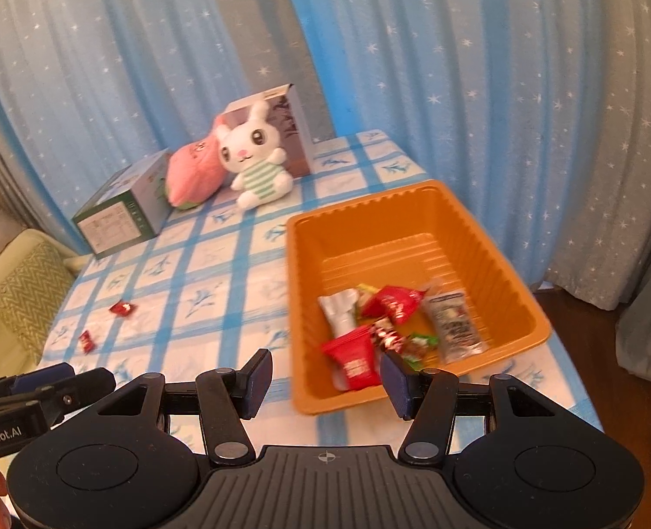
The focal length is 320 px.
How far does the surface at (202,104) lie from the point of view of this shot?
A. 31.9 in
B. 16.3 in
A. 31.9 in

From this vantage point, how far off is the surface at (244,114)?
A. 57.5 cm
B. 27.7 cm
A. 57.5 cm

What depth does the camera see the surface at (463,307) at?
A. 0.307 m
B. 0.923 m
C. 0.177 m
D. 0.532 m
A. 0.307 m

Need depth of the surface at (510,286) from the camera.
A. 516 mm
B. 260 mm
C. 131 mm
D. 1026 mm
B. 260 mm

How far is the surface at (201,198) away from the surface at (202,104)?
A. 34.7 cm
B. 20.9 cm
A. 34.7 cm

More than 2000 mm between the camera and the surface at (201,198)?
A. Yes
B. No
B. No

